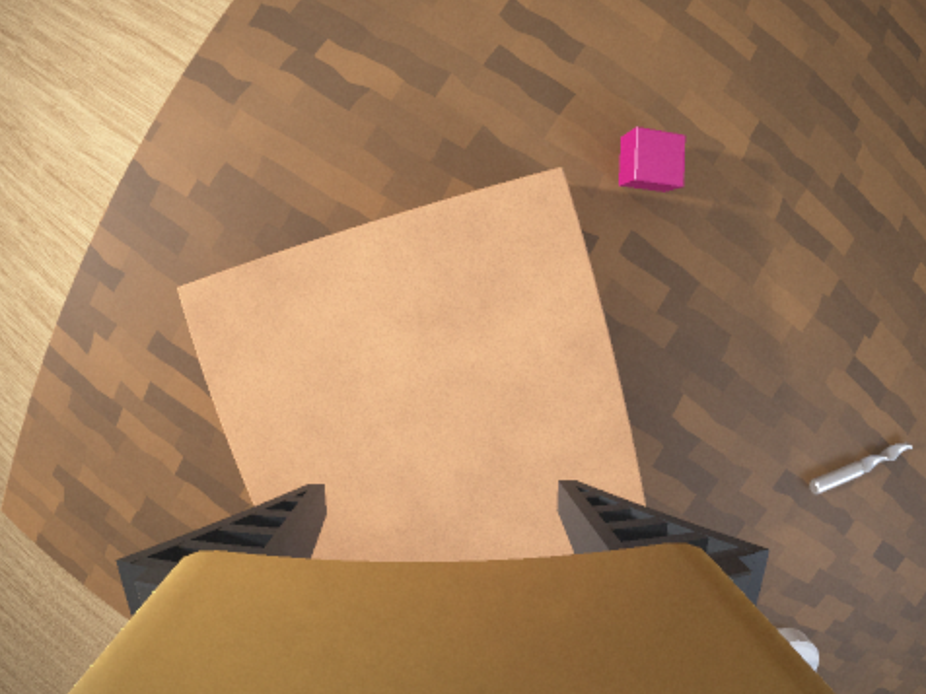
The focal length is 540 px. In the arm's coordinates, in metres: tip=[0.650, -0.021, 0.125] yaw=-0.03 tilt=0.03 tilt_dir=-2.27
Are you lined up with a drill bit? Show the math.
Drill bit: pixel (854, 469)
Where the gripper would land: (444, 405)
Offset right in the picture: about 0.258 m
Offset up in the picture: about -0.070 m
Picture right, in the arm's axes = (cos(yaw), sin(yaw)) = (cos(-0.03), sin(-0.03)) = (1.000, -0.030)
Picture up, in the arm's axes = (-sin(yaw), cos(yaw)) = (0.030, 1.000)
Move = offset right * picture right + offset up * picture up = 0.258 * (1.000, -0.030) + (-0.070) * (0.030, 1.000) = (0.256, -0.078) m
Target = tip + move = (0.650, -0.021) + (0.256, -0.078) = (0.906, -0.099) m
Distance to move = sqrt(0.256^2 + (-0.078)^2) = 0.268 m
Lined up (within 0.02 m)? 0.268 >= 0.02, so no
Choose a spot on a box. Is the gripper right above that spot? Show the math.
Box: pixel (425, 376)
Where the gripper would land: (444, 405)
Offset right in the picture: about -0.008 m
Offset up in the picture: about 0.013 m
Picture right, in the arm's axes = (cos(yaw), sin(yaw)) = (cos(-0.03), sin(-0.03)) = (1.000, -0.030)
Picture up, in the arm's axes = (-sin(yaw), cos(yaw)) = (0.030, 1.000)
Move = offset right * picture right + offset up * picture up = -0.008 * (1.000, -0.030) + 0.013 * (0.030, 1.000) = (-0.008, 0.013) m
Target = tip + move = (0.650, -0.021) + (-0.008, 0.013) = (0.642, -0.008) m
Distance to move = sqrt((-0.008)^2 + 0.013^2) = 0.015 m
Lined up (within 0.02 m)? 0.015 < 0.02, so yes
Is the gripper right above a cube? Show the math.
Cube: pixel (652, 160)
Where the gripper would land: (444, 405)
Offset right in the picture: about 0.097 m
Offset up in the picture: about 0.106 m
Picture right, in the arm's axes = (cos(yaw), sin(yaw)) = (cos(-0.03), sin(-0.03)) = (1.000, -0.030)
Picture up, in the arm's axes = (-sin(yaw), cos(yaw)) = (0.030, 1.000)
Move = offset right * picture right + offset up * picture up = 0.097 * (1.000, -0.030) + 0.106 * (0.030, 1.000) = (0.100, 0.103) m
Target = tip + move = (0.650, -0.021) + (0.100, 0.103) = (0.750, 0.082) m
Distance to move = sqrt(0.100^2 + 0.103^2) = 0.144 m
Lined up (within 0.02 m)? 0.144 >= 0.02, so no
